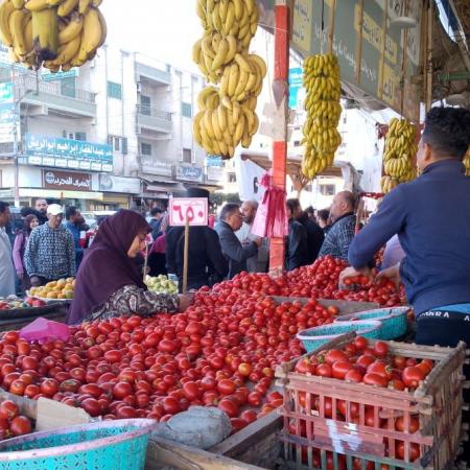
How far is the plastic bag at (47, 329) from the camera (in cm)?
302.7
